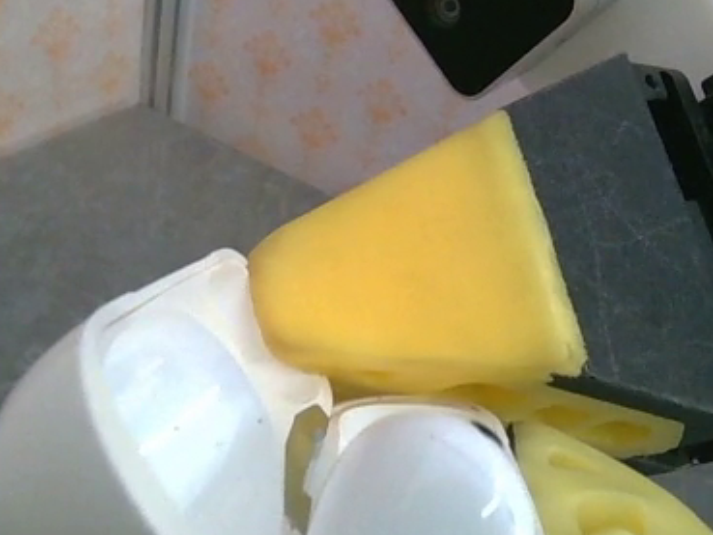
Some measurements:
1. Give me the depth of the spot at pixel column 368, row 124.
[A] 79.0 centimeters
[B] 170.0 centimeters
[A] 79.0 centimeters
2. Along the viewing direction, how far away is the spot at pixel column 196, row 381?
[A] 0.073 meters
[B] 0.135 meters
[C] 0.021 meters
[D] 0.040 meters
[A] 0.073 meters
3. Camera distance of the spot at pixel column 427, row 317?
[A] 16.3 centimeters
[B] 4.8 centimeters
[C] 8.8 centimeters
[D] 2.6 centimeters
[C] 8.8 centimeters
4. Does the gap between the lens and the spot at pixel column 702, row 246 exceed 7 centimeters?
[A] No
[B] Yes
[B] Yes
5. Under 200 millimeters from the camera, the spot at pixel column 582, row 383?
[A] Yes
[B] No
[A] Yes
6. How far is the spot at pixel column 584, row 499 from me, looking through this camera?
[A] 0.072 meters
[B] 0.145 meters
[A] 0.072 meters
